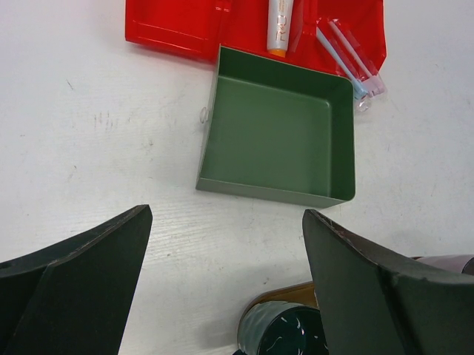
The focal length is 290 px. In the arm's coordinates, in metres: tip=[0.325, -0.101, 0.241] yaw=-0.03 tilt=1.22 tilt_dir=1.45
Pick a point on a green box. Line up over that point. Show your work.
Green box: at (278, 144)
Going straight down, the gripper lands at: (191, 250)
Gap right in the image ~ 0.117 m
Gap up in the image ~ 0.155 m
Image right, in the arm's axes = (cos(yaw), sin(yaw)) = (cos(-0.03), sin(-0.03)) = (1.000, -0.030)
Image up, in the arm's axes = (-sin(yaw), cos(yaw)) = (0.030, 1.000)
Move = gap right * image right + gap up * image up = 0.117 * (1.000, -0.030) + 0.155 * (0.030, 1.000) = (0.122, 0.151) m
New position = tip + move = (0.325, -0.101) + (0.122, 0.151) = (0.447, 0.050) m
Length of the move = sqrt(0.122**2 + 0.151**2) = 0.194 m
Lined up before moving (within 0.02 m)? 0.194 >= 0.02, so no
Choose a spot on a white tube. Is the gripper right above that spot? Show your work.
White tube: at (278, 29)
Going straight down, the gripper lands at: (191, 250)
Gap right in the image ~ 0.105 m
Gap up in the image ~ 0.313 m
Image right, in the arm's axes = (cos(yaw), sin(yaw)) = (cos(-0.03), sin(-0.03)) = (1.000, -0.030)
Image up, in the arm's axes = (-sin(yaw), cos(yaw)) = (0.030, 1.000)
Move = gap right * image right + gap up * image up = 0.105 * (1.000, -0.030) + 0.313 * (0.030, 1.000) = (0.114, 0.310) m
New position = tip + move = (0.325, -0.101) + (0.114, 0.310) = (0.439, 0.209) m
Length of the move = sqrt(0.114**2 + 0.310**2) = 0.330 m
Lined up (within 0.02 m)? 0.330 >= 0.02, so no
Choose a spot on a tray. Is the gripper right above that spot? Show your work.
Tray: at (209, 24)
Going straight down, the gripper lands at: (191, 250)
Gap right in the image ~ 0.003 m
Gap up in the image ~ 0.293 m
Image right, in the arm's axes = (cos(yaw), sin(yaw)) = (cos(-0.03), sin(-0.03)) = (1.000, -0.030)
Image up, in the arm's axes = (-sin(yaw), cos(yaw)) = (0.030, 1.000)
Move = gap right * image right + gap up * image up = 0.003 * (1.000, -0.030) + 0.293 * (0.030, 1.000) = (0.012, 0.293) m
New position = tip + move = (0.325, -0.101) + (0.012, 0.293) = (0.337, 0.192) m
Length of the move = sqrt(0.012**2 + 0.293**2) = 0.293 m
Lined up (within 0.02 m)? 0.293 >= 0.02, so no
